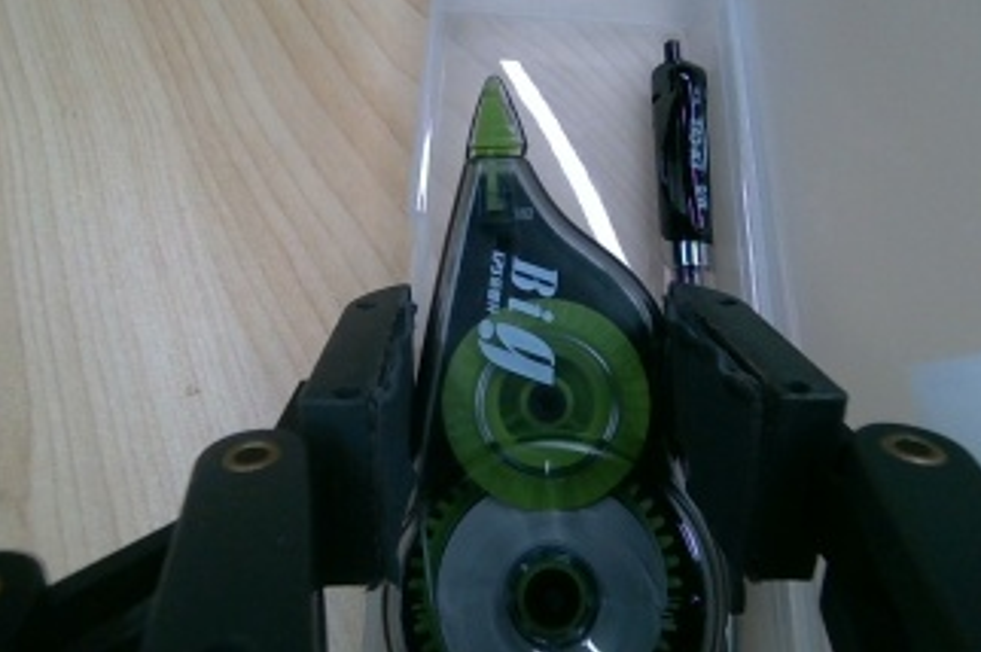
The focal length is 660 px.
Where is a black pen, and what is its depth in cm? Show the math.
Pixel: (680, 153)
Endpoints: (655, 162), (707, 160)
Apparent size = sqrt((707 - 655)^2 + (162 - 160)^2) = 52 px
True size ≈ 1.2 cm
Distance = focal length * true size / apparent size = 660 * 1.2 / 52 = 15.2 cm
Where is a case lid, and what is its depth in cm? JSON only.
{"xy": [936, 153], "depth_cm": 17.1}
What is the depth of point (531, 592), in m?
0.082
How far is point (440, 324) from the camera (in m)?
0.092
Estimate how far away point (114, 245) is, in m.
0.152
